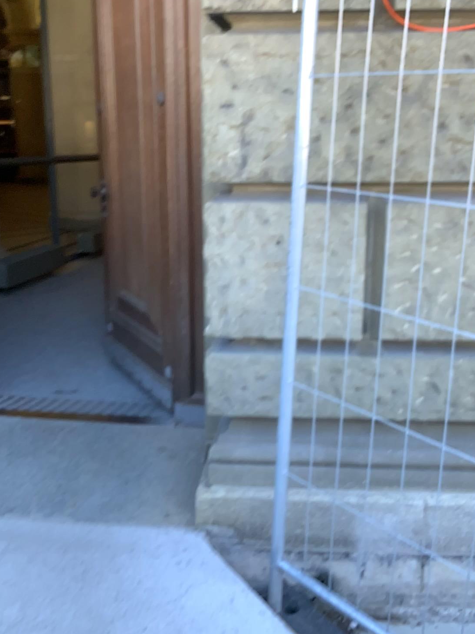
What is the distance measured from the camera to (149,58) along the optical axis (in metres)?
3.10

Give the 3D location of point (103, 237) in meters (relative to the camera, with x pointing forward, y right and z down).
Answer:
(4.02, -0.76, -0.46)

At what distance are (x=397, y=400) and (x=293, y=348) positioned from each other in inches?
16.3

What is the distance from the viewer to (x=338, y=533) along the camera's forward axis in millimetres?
2439

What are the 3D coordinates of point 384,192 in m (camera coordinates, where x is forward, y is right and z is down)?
(2.16, 0.46, -0.39)

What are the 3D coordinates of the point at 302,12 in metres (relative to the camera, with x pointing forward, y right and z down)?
(1.81, 0.17, -0.80)

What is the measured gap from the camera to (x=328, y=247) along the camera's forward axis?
2243 millimetres

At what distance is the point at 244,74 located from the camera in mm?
2111

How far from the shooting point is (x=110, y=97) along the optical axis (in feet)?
12.2

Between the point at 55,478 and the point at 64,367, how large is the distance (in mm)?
1487

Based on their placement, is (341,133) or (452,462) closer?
(341,133)

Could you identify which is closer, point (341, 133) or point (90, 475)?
point (341, 133)

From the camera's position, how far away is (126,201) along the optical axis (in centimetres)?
376

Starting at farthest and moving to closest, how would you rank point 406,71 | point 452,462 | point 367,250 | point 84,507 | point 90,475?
point 90,475 → point 84,507 → point 452,462 → point 367,250 → point 406,71

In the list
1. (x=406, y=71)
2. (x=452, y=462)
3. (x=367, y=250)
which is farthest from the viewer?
(x=452, y=462)

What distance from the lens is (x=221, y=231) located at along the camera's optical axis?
88.1 inches

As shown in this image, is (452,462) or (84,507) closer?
(452,462)

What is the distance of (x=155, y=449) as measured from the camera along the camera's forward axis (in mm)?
3001

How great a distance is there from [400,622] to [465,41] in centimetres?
184

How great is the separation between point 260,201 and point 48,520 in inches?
52.6

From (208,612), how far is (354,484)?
2.15 ft

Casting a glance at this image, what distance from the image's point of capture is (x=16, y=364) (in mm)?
4274

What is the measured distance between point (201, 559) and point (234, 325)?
75 cm
